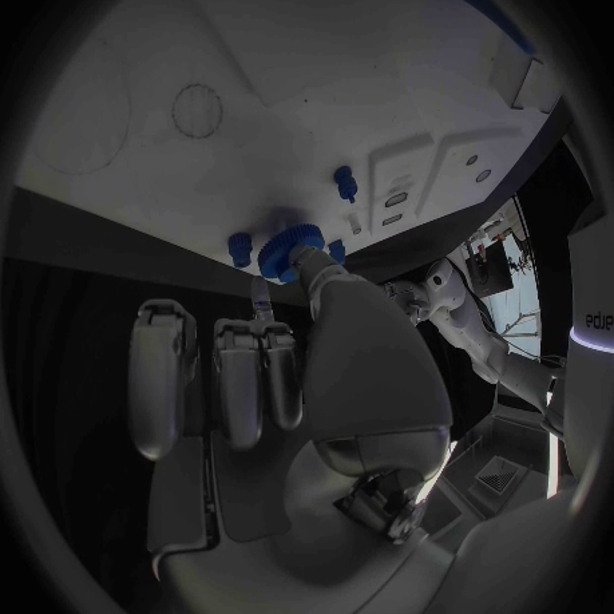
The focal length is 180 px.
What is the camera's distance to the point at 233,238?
0.143 m

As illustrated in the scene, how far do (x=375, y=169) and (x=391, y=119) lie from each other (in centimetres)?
3.3

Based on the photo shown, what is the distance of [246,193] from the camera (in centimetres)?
10.9

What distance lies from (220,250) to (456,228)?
1.470 feet

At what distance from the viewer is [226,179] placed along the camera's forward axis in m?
0.093

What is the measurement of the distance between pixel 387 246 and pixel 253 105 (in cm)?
29.9

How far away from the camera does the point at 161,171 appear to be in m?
0.066

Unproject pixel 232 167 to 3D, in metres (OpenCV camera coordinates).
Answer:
(-0.044, -0.065, 0.087)

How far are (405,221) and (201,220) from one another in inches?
9.41

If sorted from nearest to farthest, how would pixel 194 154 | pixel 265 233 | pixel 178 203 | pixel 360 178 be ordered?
pixel 194 154
pixel 178 203
pixel 360 178
pixel 265 233

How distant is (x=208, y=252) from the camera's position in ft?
0.500

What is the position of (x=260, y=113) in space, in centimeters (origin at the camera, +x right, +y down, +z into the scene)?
(-2.2, -7.4, 6.4)

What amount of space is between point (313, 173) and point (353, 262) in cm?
24.1

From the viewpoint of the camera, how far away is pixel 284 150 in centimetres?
8.9

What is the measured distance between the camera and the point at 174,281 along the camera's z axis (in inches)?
7.33

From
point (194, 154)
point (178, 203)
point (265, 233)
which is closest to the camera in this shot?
point (194, 154)

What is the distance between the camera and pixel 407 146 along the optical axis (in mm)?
97

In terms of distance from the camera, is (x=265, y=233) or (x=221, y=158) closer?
(x=221, y=158)

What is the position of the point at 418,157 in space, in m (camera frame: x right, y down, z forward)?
(0.086, -0.092, 0.104)

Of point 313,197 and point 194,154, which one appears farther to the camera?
point 313,197

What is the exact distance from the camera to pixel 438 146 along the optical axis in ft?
0.325

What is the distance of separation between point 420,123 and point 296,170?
92 millimetres
